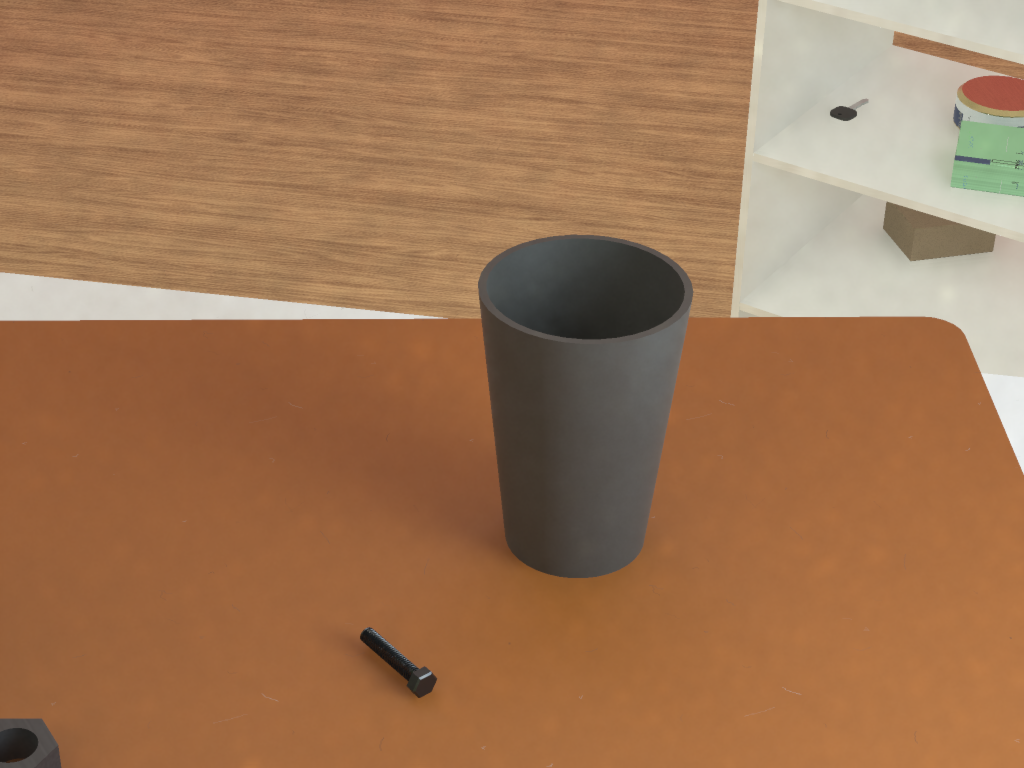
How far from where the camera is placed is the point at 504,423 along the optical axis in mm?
748

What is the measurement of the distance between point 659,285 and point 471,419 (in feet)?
0.444

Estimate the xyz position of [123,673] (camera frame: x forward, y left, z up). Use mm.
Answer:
(726, 136, -102)

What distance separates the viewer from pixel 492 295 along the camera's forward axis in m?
0.750

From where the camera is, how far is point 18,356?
2.944 ft

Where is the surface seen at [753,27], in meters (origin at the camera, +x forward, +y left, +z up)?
(2.952, -0.345, 0.509)

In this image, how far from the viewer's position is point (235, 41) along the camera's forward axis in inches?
113.31

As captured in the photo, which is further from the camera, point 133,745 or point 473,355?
point 473,355

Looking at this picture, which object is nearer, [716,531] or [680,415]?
[716,531]

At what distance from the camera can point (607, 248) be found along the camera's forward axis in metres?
0.768

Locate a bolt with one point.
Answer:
(400, 663)

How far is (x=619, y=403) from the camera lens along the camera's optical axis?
725mm

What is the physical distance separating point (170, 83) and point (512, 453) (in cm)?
210.2

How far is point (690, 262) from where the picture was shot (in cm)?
238.3

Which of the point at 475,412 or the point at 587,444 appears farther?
the point at 475,412

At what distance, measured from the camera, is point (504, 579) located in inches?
30.48

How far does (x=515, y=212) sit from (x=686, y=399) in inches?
63.48

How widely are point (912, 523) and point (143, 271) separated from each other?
5.407 feet
